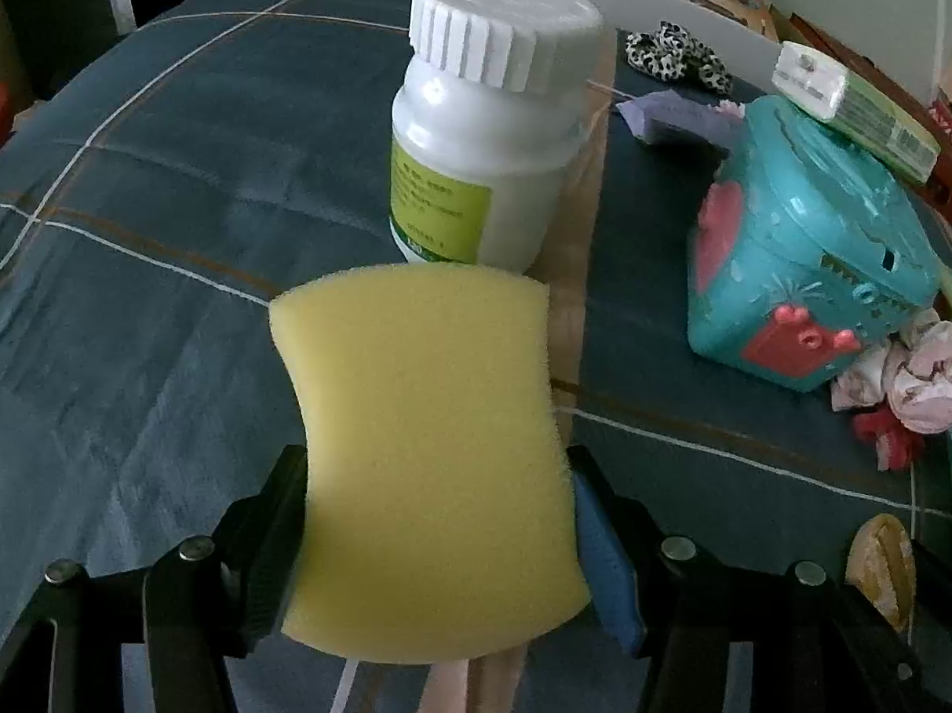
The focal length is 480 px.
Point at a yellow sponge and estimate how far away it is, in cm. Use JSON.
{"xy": [440, 547], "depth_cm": 9.0}
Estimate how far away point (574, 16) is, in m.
0.098
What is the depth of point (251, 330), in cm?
15.5
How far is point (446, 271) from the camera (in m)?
0.129
